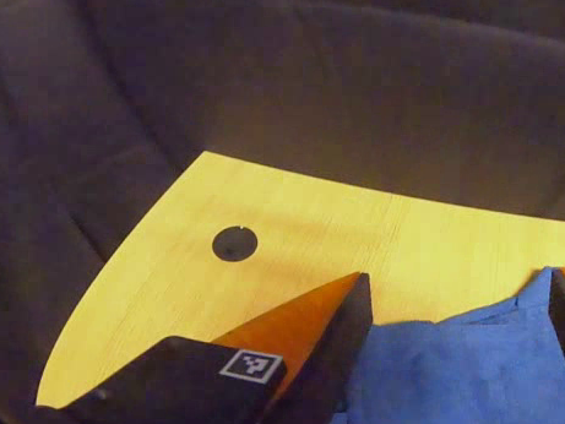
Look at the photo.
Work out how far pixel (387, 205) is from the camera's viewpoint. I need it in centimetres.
around 47.0 cm
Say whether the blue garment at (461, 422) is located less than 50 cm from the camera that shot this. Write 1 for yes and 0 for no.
1
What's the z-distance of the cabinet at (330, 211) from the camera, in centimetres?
I can't tell, because I don't see any cabinet.
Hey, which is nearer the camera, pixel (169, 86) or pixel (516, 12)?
pixel (516, 12)
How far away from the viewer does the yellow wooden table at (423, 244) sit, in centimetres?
around 42.1 cm
